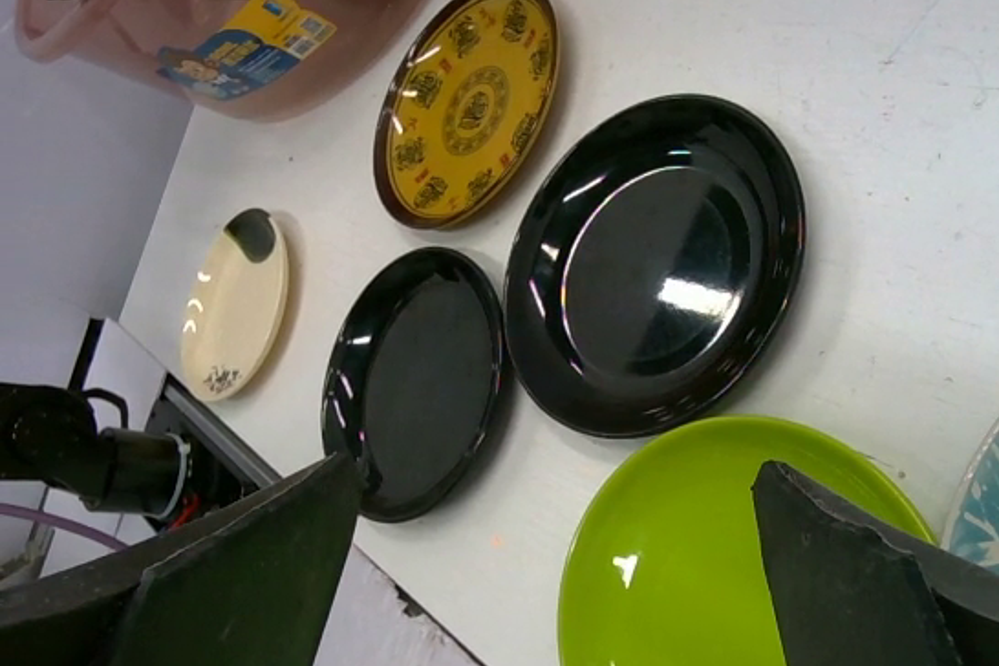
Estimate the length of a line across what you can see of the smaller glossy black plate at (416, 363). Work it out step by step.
Physical size ≈ 14.7 cm
Opposite edges: (378, 518), (449, 249)
Size in pixels = sqrt((449 - 378)^2 + (518 - 249)^2) = 278 px
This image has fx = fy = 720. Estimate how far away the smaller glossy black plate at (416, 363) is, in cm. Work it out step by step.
Distance from the camera = focal length * physical size / size in pixels = 720 * 14.7 / 278 = 38.1 cm
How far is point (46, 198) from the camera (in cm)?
69.7
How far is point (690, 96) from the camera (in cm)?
30.0
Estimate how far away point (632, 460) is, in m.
0.285
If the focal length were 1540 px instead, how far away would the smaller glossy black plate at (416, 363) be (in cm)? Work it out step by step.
Distance from the camera = focal length * physical size / size in pixels = 1540 * 14.7 / 278 = 81.4 cm
